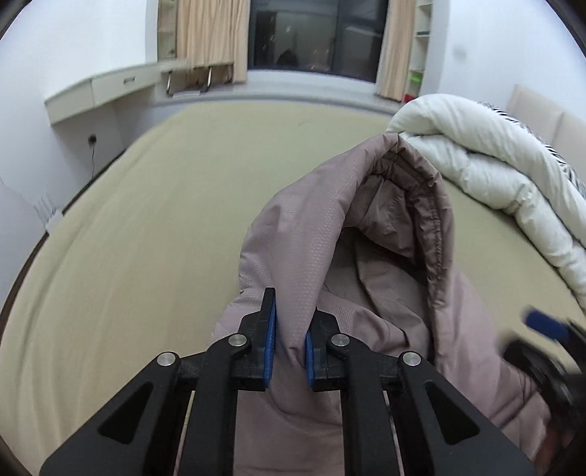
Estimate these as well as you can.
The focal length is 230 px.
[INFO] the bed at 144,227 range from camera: 31.8 cm
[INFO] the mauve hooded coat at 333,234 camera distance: 12.1 cm
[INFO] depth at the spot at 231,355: 7.0 cm
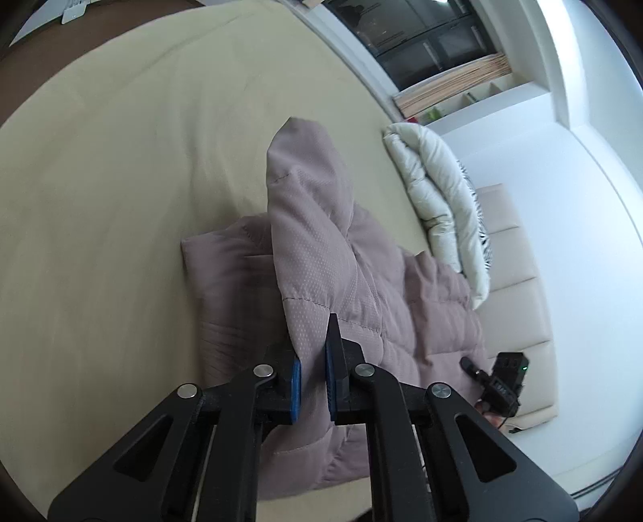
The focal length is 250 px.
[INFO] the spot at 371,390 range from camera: 7.3 cm
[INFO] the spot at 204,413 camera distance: 6.0 cm
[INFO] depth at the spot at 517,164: 167.6 cm
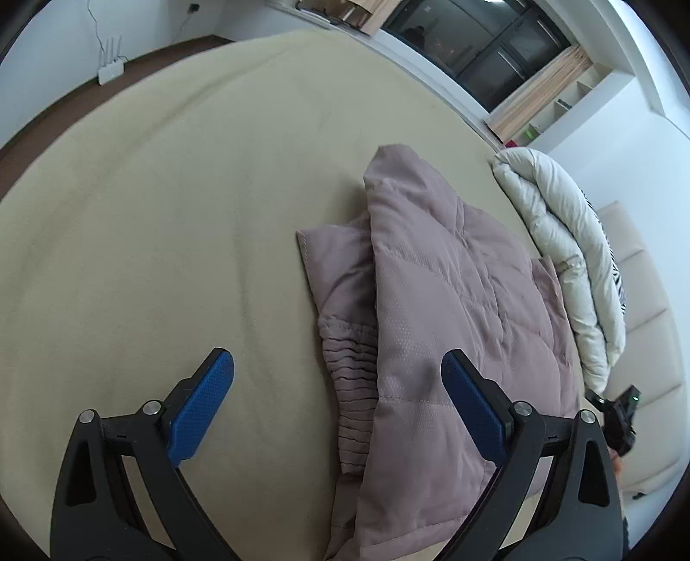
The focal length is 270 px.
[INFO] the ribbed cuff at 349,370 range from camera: 14.1 cm
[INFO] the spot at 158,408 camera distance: 6.3 cm
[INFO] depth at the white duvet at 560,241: 67.6 cm
